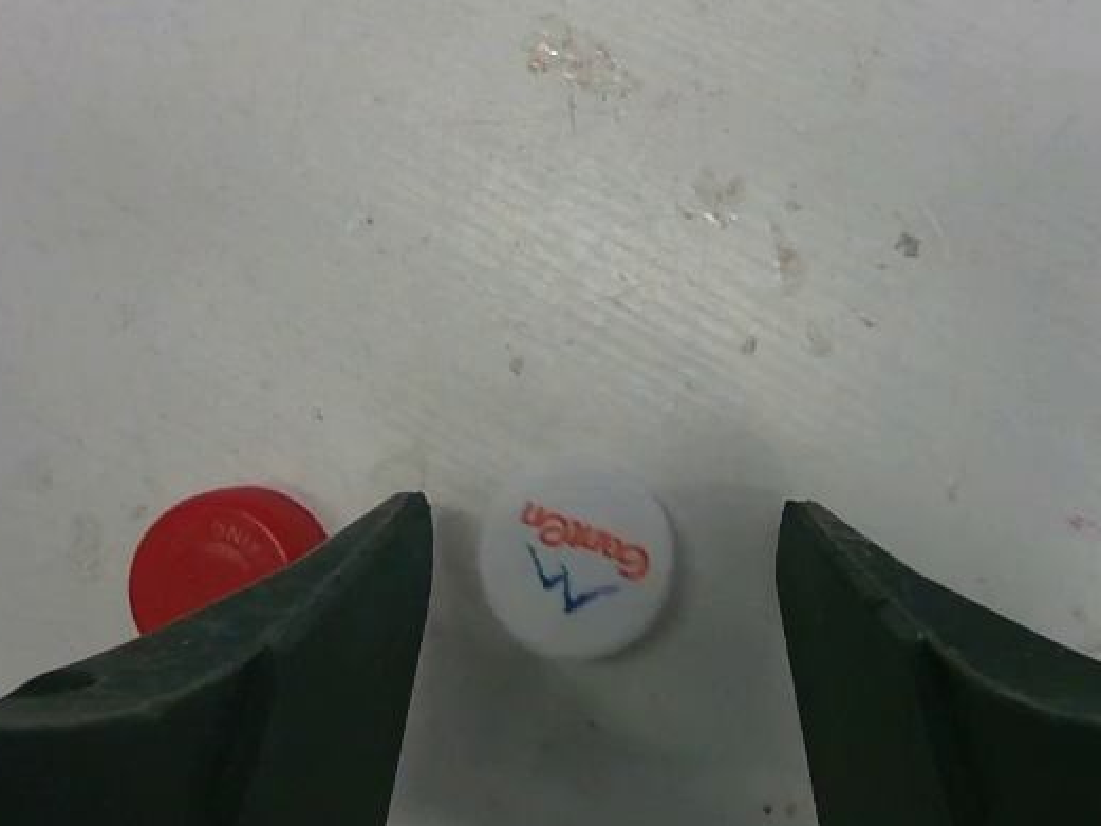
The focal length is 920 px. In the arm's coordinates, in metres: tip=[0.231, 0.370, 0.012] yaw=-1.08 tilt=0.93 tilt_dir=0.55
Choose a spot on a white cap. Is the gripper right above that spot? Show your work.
White cap: pixel (575, 565)
Where the gripper would land: (604, 515)
Offset right in the image: about -0.005 m
Offset up in the image: about -0.007 m
Image right, in the arm's axes = (cos(yaw), sin(yaw)) = (cos(-1.08), sin(-1.08)) = (0.471, -0.882)
Image up, in the arm's axes = (-sin(yaw), cos(yaw)) = (0.882, 0.471)
Move = offset right * image right + offset up * image up = -0.005 * (0.471, -0.882) + (-0.007) * (0.882, 0.471) = (-0.009, 0.001) m
New position = tip + move = (0.231, 0.370) + (-0.009, 0.001) = (0.222, 0.371) m
Distance to move = sqrt((-0.009)^2 + 0.001^2) = 0.009 m
Lined up (within 0.02 m)? 0.009 < 0.02, so yes
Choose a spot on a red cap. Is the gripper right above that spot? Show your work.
Red cap: pixel (218, 550)
Where the gripper would land: (604, 515)
Offset right in the image: about -0.064 m
Offset up in the image: about -0.005 m
Image right, in the arm's axes = (cos(yaw), sin(yaw)) = (cos(-1.08), sin(-1.08)) = (0.471, -0.882)
Image up, in the arm's axes = (-sin(yaw), cos(yaw)) = (0.882, 0.471)
Move = offset right * image right + offset up * image up = -0.064 * (0.471, -0.882) + (-0.005) * (0.882, 0.471) = (-0.035, 0.054) m
New position = tip + move = (0.231, 0.370) + (-0.035, 0.054) = (0.196, 0.424) m
Distance to move = sqrt((-0.035)^2 + 0.054^2) = 0.064 m
Lined up (within 0.02 m)? 0.064 >= 0.02, so no
